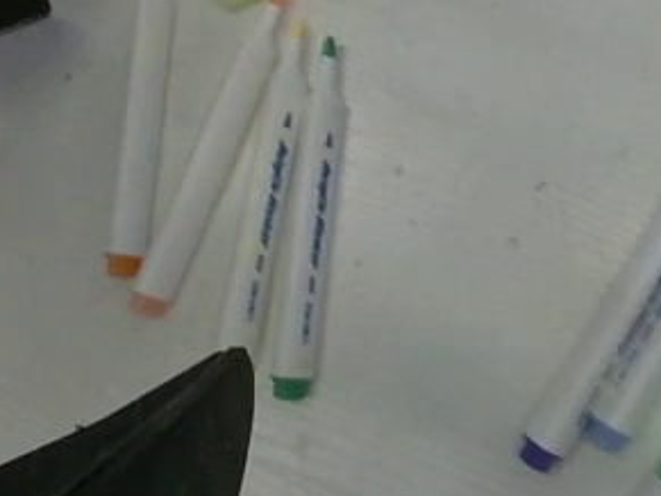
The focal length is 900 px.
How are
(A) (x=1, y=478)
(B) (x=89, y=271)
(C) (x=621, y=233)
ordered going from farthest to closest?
(B) (x=89, y=271) > (C) (x=621, y=233) > (A) (x=1, y=478)

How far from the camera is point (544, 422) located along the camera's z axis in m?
0.249

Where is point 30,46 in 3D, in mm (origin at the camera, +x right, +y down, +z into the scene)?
(-100, -68, 318)

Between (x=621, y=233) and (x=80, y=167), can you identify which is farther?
(x=80, y=167)

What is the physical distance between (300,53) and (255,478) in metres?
0.133

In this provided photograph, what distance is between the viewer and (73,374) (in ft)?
0.982

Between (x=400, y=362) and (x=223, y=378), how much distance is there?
0.464 feet

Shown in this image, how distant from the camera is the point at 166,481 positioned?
11.0cm

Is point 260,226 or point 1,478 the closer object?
point 1,478

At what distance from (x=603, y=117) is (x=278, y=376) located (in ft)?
0.407

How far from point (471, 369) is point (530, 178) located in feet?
0.197

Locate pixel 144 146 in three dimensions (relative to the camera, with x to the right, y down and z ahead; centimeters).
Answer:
(-5.8, -3.2, 29.5)

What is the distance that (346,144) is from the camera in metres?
0.282

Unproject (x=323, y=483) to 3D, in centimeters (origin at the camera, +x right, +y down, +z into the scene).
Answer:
(-0.1, 7.0, 27.2)

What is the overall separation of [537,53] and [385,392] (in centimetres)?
11.3

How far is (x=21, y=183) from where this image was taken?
0.313m

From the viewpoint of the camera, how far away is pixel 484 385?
0.858 feet

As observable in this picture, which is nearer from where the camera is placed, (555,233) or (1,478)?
(1,478)

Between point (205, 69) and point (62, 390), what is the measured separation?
112 millimetres

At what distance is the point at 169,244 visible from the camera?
287 mm

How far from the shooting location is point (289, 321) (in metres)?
0.272

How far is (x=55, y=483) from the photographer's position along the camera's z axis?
0.094m

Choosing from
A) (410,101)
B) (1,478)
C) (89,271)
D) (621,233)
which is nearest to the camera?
(1,478)
